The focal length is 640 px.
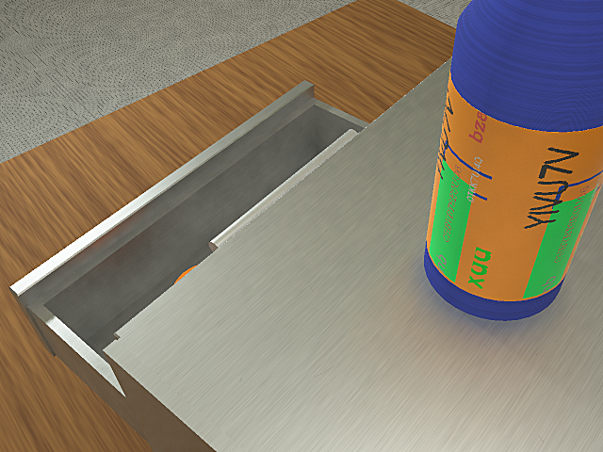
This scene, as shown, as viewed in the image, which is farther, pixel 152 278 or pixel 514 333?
pixel 152 278

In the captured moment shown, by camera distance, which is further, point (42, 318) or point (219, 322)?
point (42, 318)

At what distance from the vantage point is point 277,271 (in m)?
0.321

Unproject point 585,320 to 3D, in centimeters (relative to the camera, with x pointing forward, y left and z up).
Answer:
(29.3, -12.9, -4.3)

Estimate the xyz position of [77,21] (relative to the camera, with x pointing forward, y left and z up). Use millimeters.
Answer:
(2676, 932, 853)

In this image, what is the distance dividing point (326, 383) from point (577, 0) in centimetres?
17.5

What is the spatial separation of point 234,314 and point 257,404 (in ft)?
0.159

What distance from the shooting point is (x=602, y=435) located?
0.255m

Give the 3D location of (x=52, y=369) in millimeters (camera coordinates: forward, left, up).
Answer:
(611, 237, -137)

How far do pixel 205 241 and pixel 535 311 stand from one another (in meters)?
0.341

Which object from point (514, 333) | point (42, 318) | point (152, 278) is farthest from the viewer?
point (152, 278)

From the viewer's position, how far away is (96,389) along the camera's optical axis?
18.40 inches

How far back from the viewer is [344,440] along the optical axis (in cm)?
25.9

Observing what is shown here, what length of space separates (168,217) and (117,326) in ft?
0.317

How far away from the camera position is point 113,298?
0.514 meters

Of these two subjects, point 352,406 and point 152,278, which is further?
point 152,278

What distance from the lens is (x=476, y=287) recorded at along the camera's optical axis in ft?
0.929

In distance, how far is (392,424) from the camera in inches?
10.34

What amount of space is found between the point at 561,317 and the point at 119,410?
0.307 meters

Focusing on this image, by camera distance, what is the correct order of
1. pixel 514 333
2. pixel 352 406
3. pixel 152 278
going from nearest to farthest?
pixel 352 406 < pixel 514 333 < pixel 152 278

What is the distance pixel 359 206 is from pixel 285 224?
4.2cm

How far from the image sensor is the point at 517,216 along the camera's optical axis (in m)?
0.246

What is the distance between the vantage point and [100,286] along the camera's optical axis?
49.5cm
